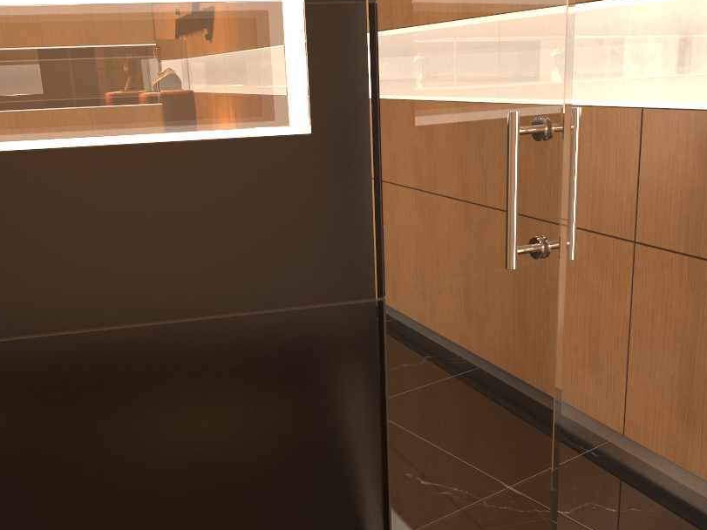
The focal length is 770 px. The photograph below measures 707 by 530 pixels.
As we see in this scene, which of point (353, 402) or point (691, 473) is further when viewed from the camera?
point (691, 473)

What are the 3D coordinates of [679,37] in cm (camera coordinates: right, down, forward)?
(114, -79, 271)

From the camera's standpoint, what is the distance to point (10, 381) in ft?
7.22

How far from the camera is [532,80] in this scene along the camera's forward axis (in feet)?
5.12

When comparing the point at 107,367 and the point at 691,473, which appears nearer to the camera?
the point at 107,367

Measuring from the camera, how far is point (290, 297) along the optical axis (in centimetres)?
234

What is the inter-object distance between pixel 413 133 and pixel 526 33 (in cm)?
53

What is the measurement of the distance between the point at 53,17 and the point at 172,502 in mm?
1449

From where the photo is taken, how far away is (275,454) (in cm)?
245

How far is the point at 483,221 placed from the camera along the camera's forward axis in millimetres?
1788

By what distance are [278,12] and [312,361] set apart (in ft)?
3.39

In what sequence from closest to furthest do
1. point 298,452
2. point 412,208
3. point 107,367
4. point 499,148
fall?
point 499,148 < point 412,208 < point 107,367 < point 298,452

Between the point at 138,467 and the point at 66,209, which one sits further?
the point at 138,467

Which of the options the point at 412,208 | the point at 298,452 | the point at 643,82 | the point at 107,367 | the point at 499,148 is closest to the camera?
the point at 499,148

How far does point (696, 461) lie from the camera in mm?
2884

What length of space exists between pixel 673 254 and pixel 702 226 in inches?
6.9

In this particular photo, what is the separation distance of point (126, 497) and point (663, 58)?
7.75ft

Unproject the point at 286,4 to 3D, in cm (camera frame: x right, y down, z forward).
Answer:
(-19, -72, 215)

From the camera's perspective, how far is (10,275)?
2133 millimetres

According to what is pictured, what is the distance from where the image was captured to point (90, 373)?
2.25m

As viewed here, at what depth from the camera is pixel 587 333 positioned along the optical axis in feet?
11.0

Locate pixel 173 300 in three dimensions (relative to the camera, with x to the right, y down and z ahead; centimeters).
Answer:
(-53, 10, 226)

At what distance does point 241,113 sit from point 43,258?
681mm
